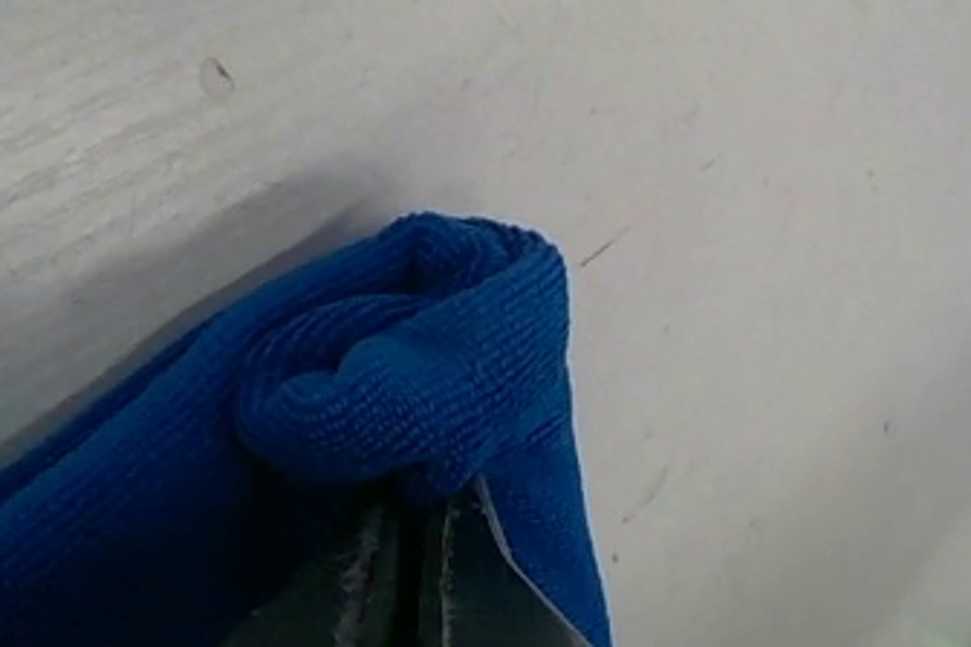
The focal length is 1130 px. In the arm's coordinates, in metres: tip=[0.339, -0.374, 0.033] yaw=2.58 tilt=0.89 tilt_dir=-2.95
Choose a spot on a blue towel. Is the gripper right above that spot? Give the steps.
Blue towel: pixel (417, 365)
Where the gripper would land: (327, 426)
Offset right in the image: about -0.008 m, after correcting for the viewing angle (in raw pixels, the point is right of the landing spot)
Offset up in the image: about 0.020 m
Image right, in the arm's axes = (cos(yaw), sin(yaw)) = (cos(2.58), sin(2.58)) = (-0.846, 0.533)
Image up, in the arm's axes = (-sin(yaw), cos(yaw)) = (-0.533, -0.846)
Move = offset right * image right + offset up * image up = -0.008 * (-0.846, 0.533) + 0.020 * (-0.533, -0.846) = (-0.004, -0.021) m
New position = tip + move = (0.339, -0.374) + (-0.004, -0.021) = (0.335, -0.395) m
Length of the move = sqrt((-0.004)^2 + (-0.021)^2) = 0.021 m
Lined up (within 0.02 m)? 0.021 >= 0.02, so no
